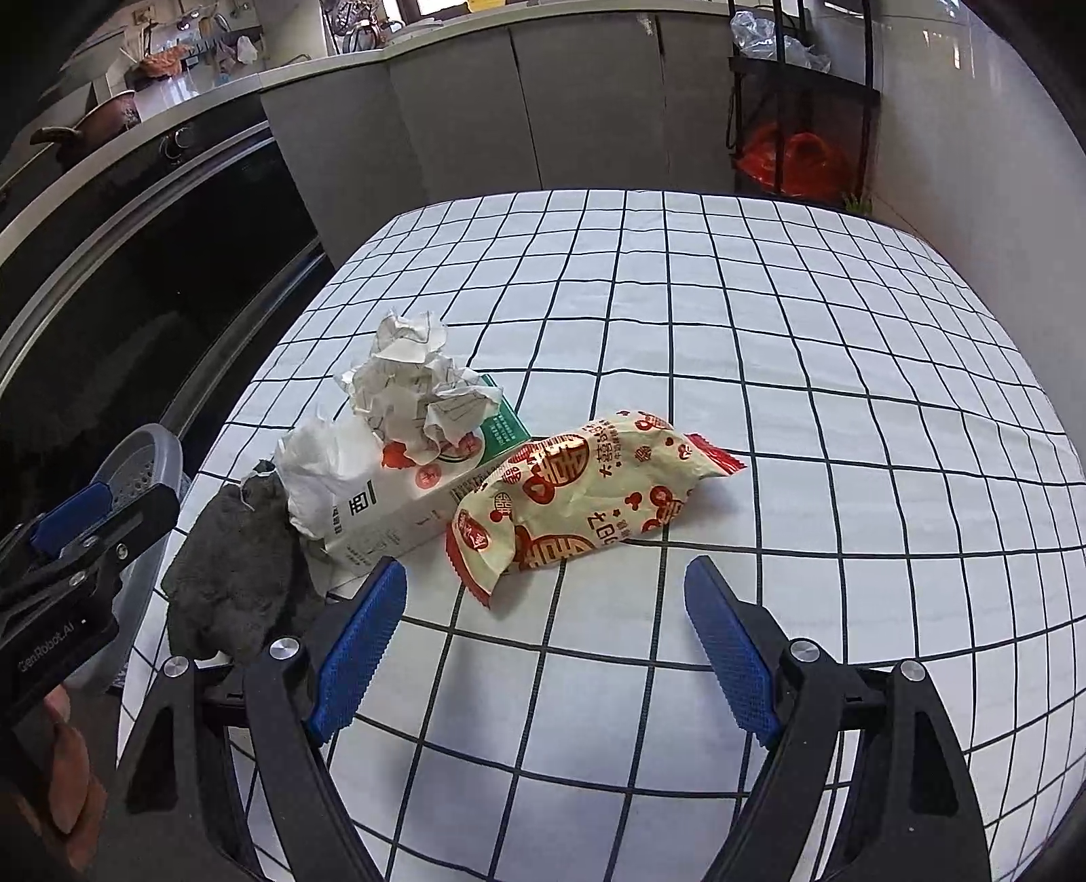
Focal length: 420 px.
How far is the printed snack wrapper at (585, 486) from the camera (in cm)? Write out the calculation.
Actual size ≈ 4.5 cm
Edges: (561, 434), (611, 543)
Size in pixels = √((611 - 561)² + (543 - 434)²) = 120 px
Distance from the camera = focal length × actual size / size in pixels = 420 × 4.5 / 120 = 15.8 cm
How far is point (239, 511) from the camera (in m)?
0.147
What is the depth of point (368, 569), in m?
0.169
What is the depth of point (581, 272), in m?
0.282
